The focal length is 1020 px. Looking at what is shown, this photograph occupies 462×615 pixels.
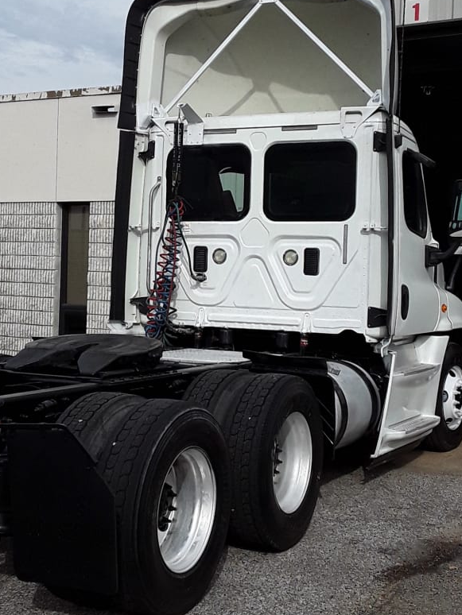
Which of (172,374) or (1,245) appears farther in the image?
(1,245)

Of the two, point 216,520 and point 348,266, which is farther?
point 348,266

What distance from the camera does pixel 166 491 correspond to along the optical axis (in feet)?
15.5

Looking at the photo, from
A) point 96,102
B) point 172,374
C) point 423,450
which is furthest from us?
point 96,102

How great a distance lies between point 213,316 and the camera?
24.6 feet

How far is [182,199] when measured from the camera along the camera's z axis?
25.0 ft

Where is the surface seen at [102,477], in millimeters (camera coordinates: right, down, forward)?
(-531, 696, 4195)

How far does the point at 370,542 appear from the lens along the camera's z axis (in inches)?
243

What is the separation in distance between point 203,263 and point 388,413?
5.66 ft

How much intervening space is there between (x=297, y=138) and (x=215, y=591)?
135 inches

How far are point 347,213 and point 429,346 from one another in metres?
1.60

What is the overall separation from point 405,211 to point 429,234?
784mm

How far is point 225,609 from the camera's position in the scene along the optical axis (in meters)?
4.90

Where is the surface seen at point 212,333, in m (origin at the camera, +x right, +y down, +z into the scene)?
(-0.14, 0.19, 7.66)

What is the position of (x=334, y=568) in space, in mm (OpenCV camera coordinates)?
(554, 1409, 5630)

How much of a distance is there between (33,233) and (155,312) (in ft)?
22.5

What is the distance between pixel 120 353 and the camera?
19.3 feet

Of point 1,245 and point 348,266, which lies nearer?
point 348,266

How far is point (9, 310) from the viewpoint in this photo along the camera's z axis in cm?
1420

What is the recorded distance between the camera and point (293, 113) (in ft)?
24.7

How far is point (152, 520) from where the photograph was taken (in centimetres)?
430

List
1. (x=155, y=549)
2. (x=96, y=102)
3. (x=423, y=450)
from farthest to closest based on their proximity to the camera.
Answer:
(x=96, y=102), (x=423, y=450), (x=155, y=549)

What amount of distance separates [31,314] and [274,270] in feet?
24.1
